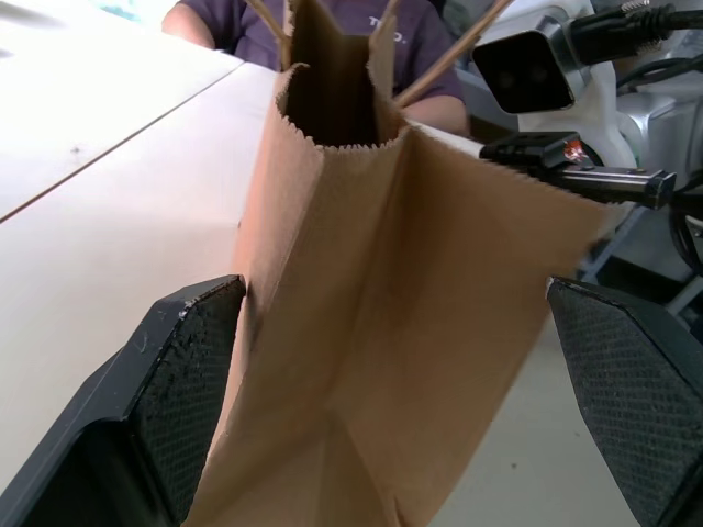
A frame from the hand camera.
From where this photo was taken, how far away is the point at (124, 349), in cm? 6.5
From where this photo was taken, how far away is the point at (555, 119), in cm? 20.4
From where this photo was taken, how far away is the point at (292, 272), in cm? 8.9
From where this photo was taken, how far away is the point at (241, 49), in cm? 87.3
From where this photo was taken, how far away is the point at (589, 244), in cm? 9.7
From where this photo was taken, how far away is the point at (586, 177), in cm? 17.9
